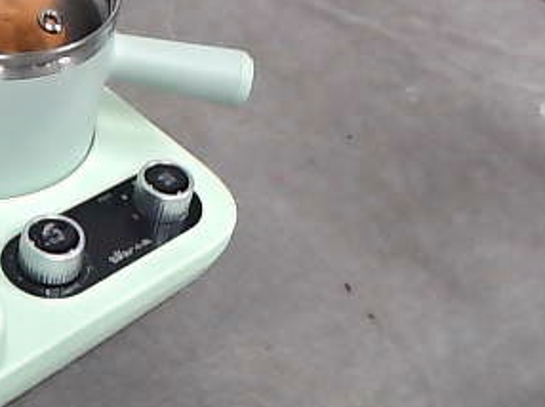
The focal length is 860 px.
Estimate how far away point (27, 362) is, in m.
0.416
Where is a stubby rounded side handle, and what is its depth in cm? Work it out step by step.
Location: (199, 71)
Opposite edges: (114, 59), (251, 79)
Span in pixels = sqrt((251 - 114)^2 + (79 - 59)^2) = 138 px
Real span ≈ 7.9 cm
Depth = focal length * real span / span in pixels = 860 * 7.9 / 138 = 49.2 cm
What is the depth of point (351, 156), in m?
0.666
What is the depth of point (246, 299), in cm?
54.8
